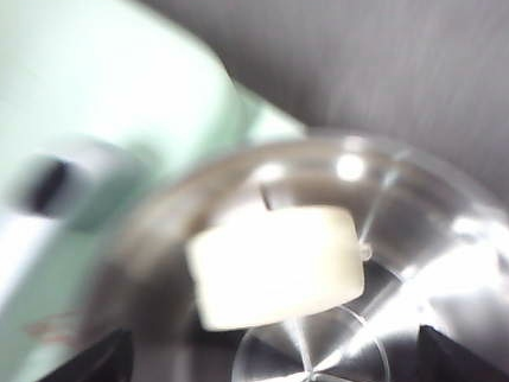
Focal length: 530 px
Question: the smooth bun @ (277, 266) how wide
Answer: 3.5 cm

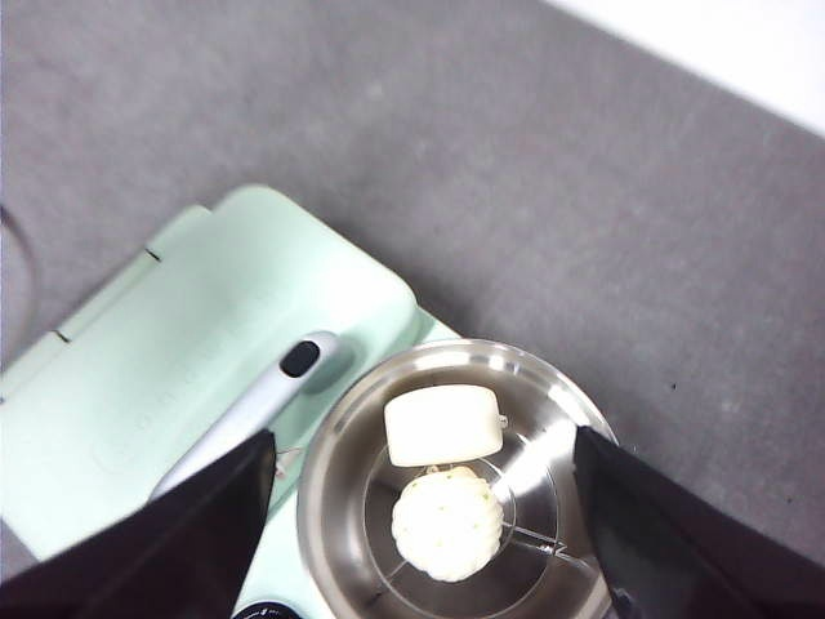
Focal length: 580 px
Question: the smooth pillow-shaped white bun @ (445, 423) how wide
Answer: 4.0 cm

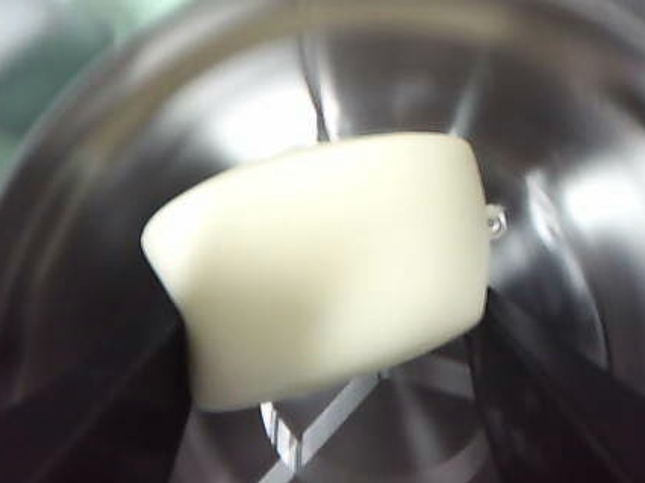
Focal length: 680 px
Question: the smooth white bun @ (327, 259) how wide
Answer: 3.5 cm

